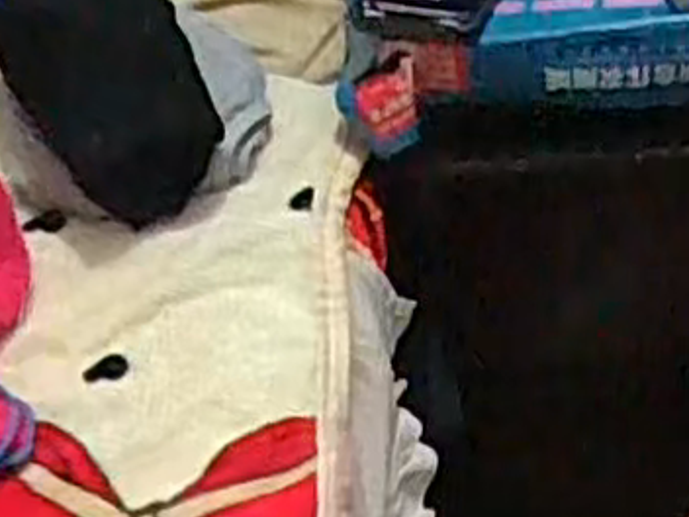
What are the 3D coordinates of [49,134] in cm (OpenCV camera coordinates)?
(-15.9, -6.8, 78.4)

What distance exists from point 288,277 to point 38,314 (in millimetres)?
132

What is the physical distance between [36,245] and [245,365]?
0.152 meters

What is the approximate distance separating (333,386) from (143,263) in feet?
0.425

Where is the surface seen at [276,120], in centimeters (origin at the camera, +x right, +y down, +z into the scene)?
(-3.7, -8.1, 80.5)

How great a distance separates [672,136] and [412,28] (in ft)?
0.561

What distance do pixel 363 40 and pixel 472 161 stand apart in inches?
4.00

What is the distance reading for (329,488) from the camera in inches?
26.81

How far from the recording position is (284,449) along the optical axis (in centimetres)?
68.4

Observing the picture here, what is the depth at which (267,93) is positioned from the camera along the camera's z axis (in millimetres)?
808

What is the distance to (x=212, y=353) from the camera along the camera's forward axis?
28.42 inches

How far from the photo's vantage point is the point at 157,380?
0.715 metres

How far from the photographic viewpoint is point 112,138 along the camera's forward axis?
779mm

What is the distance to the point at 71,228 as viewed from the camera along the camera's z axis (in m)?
0.792

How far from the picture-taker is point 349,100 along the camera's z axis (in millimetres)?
787

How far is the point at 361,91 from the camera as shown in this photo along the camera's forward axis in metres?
0.780

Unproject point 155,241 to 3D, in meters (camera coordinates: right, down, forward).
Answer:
(-0.102, -0.008, 0.776)

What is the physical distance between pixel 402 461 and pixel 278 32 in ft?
0.966
